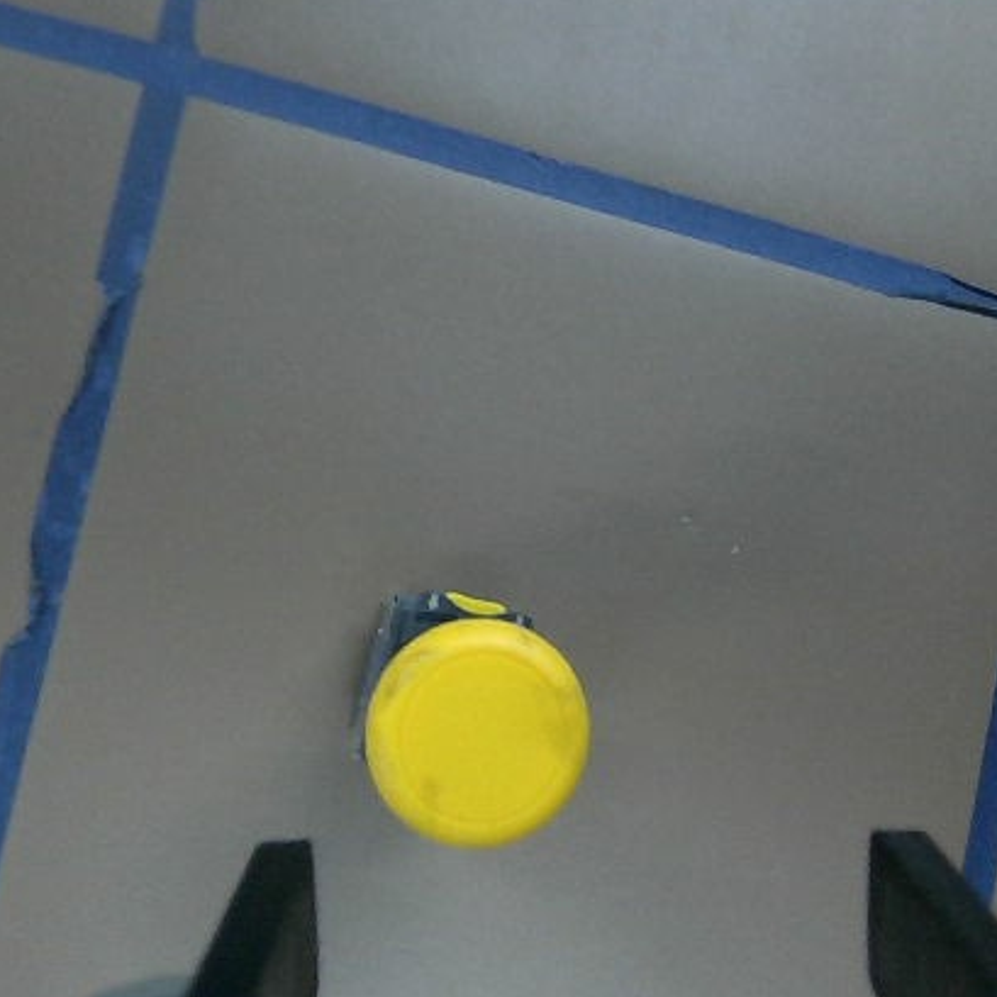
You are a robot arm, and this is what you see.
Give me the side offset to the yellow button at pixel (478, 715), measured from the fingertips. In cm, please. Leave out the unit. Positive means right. -1.6
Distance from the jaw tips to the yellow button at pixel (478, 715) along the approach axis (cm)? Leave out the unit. 3.1
